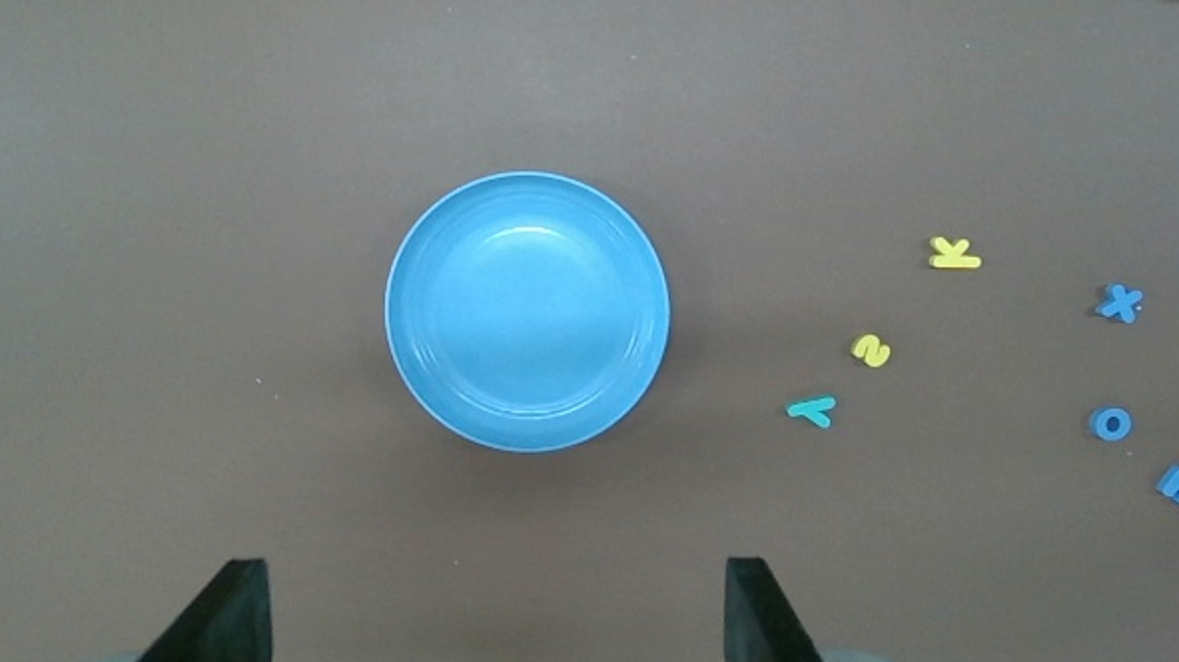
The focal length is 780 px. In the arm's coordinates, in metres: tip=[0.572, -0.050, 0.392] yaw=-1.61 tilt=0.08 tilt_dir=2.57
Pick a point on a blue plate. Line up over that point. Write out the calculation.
Blue plate: at (527, 306)
Going straight down, the gripper lands at: (555, 286)
Error right in the picture ≈ -0.020 m
Error up in the picture ≈ -0.014 m
Picture right, in the arm's axes = (cos(yaw), sin(yaw)) = (cos(-1.61), sin(-1.61)) = (-0.039, -0.999)
Picture up, in the arm's axes = (-sin(yaw), cos(yaw)) = (0.999, -0.039)
Move = error right · picture right + error up · picture up = -0.020 · (-0.039, -0.999) + (-0.014) · (0.999, -0.039) = (-0.013, 0.021) m
Target = tip + move = (0.572, -0.050) + (-0.013, 0.021) = (0.559, -0.029) m
Distance to move = √((-0.013)² + 0.021²) = 0.025 m
Lined up to begin with (within 0.02 m)? 0.025 ≥ 0.02, so no
